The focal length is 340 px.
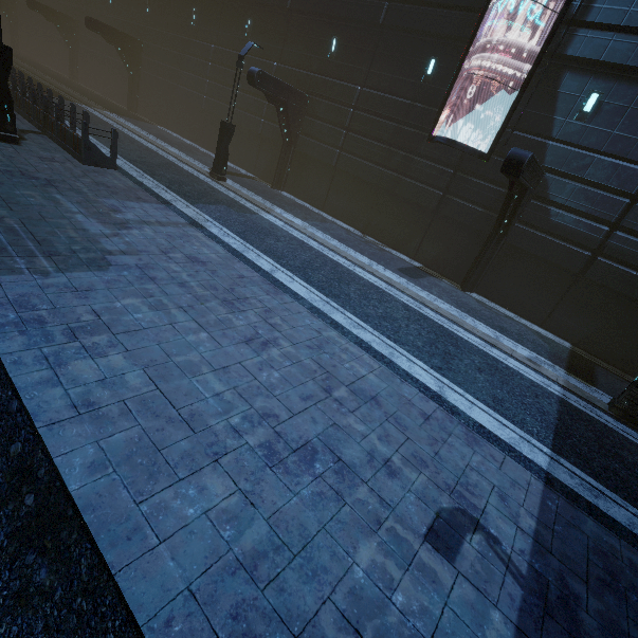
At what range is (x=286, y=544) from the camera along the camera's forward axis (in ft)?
10.3

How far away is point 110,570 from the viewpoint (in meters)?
2.58

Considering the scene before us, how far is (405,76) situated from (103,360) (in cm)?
1662

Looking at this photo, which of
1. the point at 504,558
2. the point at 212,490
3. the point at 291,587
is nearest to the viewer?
the point at 291,587

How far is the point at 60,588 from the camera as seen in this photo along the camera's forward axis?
2722 millimetres

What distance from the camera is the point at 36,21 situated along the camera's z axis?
3785 cm

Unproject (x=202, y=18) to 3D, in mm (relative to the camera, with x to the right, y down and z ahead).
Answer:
(-7403, -19183, 22156)

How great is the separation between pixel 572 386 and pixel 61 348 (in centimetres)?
1109

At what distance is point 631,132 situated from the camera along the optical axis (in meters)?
10.8

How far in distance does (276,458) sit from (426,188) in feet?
46.5

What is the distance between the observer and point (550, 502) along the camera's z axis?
4795mm

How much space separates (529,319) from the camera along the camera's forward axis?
1335cm

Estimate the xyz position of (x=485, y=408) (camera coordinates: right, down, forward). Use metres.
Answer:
(3.21, 1.74, 6.43)

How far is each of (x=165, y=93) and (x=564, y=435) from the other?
3175 cm

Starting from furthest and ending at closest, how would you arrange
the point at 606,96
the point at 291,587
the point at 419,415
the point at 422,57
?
the point at 422,57 → the point at 606,96 → the point at 419,415 → the point at 291,587

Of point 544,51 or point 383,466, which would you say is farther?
point 544,51

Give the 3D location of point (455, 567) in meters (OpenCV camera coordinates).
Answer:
(1.43, 2.61, 3.47)

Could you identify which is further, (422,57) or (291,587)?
(422,57)

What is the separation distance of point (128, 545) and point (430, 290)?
1150 cm

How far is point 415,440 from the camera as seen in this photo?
4.98 metres

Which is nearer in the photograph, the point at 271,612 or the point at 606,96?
the point at 271,612

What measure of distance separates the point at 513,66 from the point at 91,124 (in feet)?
63.9

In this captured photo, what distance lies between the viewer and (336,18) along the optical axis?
16.3m
